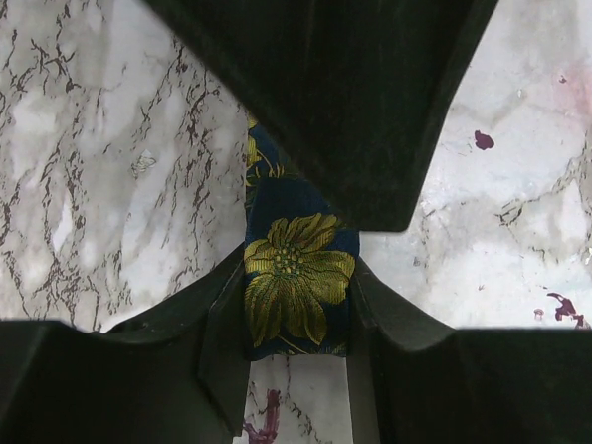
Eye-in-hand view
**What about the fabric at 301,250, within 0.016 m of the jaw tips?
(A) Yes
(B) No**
B

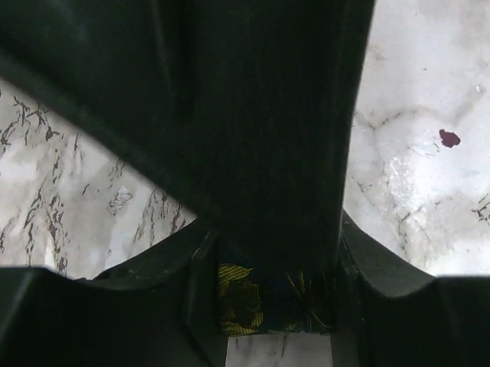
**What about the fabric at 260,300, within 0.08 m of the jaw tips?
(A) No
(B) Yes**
B

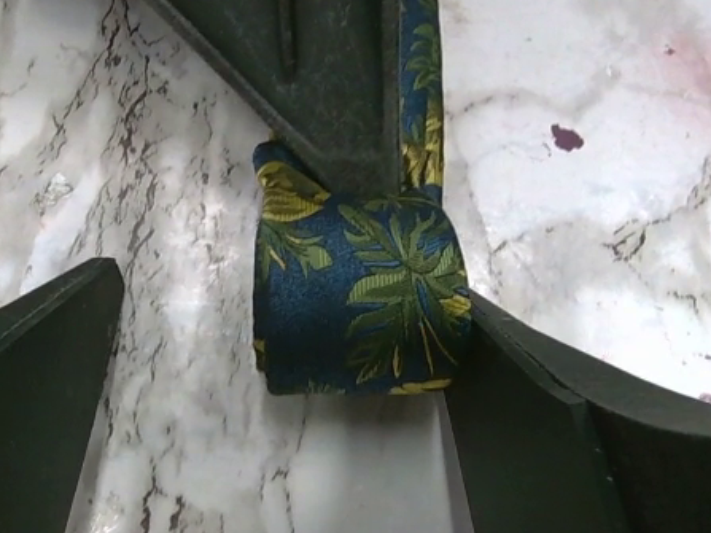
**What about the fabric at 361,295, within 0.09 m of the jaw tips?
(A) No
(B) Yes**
B

